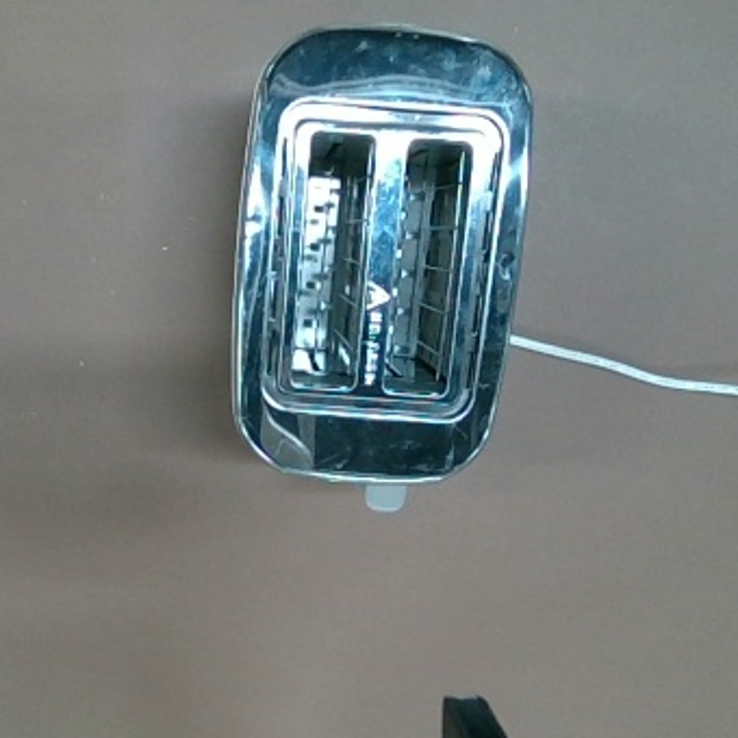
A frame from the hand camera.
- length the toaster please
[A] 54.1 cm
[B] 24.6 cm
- [B] 24.6 cm
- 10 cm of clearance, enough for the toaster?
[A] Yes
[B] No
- [B] No
